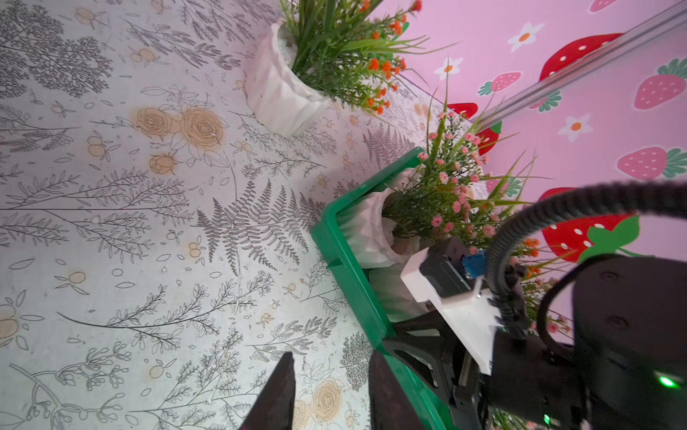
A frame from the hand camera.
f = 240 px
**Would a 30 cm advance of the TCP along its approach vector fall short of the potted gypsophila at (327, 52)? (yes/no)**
no

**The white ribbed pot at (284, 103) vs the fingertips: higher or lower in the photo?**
higher

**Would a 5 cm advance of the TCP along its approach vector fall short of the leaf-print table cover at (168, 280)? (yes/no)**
yes

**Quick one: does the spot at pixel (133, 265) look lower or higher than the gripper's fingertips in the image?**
higher

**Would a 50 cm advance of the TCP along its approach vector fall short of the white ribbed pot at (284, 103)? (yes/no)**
no

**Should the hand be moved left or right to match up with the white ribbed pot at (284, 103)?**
left

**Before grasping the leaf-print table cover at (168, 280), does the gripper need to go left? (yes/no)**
yes

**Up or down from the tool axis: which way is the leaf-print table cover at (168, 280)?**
down

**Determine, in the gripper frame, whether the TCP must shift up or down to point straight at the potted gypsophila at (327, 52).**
up

